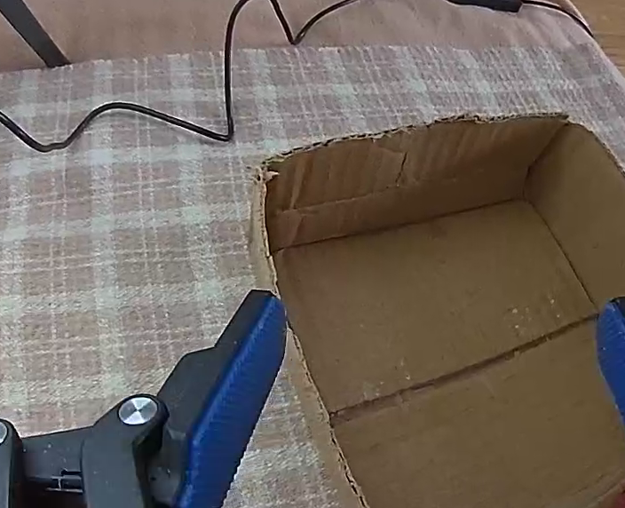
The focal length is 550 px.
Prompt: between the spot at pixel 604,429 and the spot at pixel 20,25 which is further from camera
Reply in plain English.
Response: the spot at pixel 20,25

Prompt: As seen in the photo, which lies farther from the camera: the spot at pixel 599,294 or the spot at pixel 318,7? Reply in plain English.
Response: The spot at pixel 318,7 sits farther back.

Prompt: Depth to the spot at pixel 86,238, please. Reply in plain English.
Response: I'd estimate 25cm.

